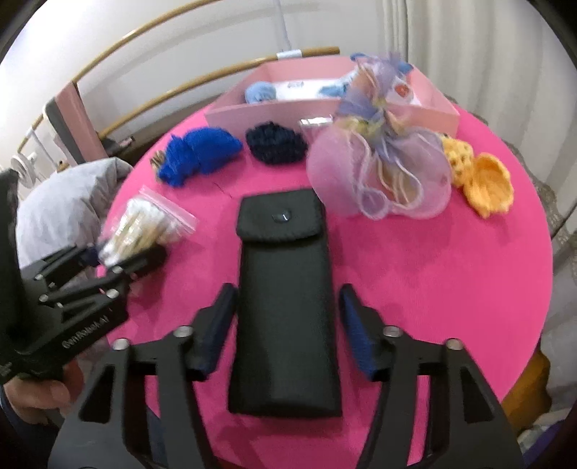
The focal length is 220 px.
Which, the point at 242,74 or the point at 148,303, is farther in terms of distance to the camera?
the point at 242,74

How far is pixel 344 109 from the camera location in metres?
0.131

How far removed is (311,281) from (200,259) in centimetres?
9.0

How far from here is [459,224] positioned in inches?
5.17

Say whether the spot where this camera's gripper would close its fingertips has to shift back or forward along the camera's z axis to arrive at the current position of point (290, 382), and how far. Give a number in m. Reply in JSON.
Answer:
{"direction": "back", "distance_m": 0.048}

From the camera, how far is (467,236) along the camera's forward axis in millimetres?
124

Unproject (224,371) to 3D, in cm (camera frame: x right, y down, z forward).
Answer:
(-3.7, 8.1, 10.9)

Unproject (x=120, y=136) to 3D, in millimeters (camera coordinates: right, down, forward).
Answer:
(-1286, -743, 1249)

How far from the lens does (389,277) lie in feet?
0.403

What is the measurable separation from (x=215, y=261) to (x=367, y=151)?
124 mm

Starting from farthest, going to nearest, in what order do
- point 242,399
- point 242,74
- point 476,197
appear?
point 242,74 → point 476,197 → point 242,399

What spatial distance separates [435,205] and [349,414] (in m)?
0.131

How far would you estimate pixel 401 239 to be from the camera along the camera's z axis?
0.136 meters

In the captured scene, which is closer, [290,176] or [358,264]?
[358,264]

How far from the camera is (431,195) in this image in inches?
4.59

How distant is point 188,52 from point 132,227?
147.3cm

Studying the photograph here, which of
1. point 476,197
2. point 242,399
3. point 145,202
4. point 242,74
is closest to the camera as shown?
point 242,399

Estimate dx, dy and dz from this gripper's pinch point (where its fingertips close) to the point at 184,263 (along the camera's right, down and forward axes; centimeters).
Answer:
(-7.9, -1.3, 2.9)

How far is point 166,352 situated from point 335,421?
0.091 metres

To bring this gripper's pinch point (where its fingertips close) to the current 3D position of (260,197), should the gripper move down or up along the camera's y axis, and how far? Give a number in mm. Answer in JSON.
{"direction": "up", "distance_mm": 61}

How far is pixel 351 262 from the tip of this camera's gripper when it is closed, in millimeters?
44

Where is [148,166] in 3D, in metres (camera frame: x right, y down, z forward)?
(-0.207, -0.100, 0.276)

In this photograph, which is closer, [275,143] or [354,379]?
[354,379]

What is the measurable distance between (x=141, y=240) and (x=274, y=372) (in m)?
0.140

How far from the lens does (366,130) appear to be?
0.411ft

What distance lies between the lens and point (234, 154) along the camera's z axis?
20.5 centimetres

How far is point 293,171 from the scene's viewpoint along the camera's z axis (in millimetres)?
193
